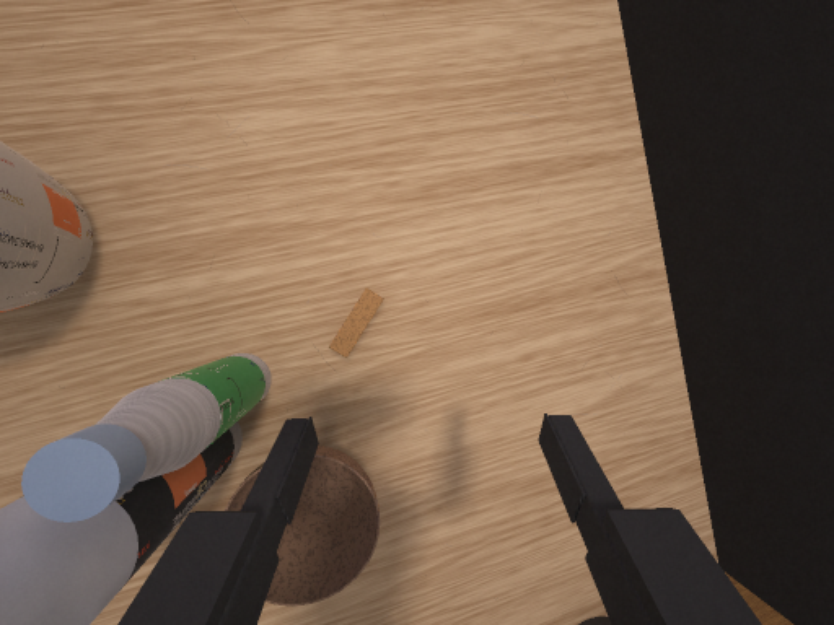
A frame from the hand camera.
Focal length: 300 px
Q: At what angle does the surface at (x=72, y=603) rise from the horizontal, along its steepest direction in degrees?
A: 66
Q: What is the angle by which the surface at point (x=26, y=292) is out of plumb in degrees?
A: 13
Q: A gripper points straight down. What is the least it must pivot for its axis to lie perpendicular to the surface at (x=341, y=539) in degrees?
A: 56
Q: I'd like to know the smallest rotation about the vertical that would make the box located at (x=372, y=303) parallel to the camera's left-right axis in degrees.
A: 58
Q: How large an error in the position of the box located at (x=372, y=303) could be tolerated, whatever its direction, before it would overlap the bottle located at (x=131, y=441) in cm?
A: 5.3
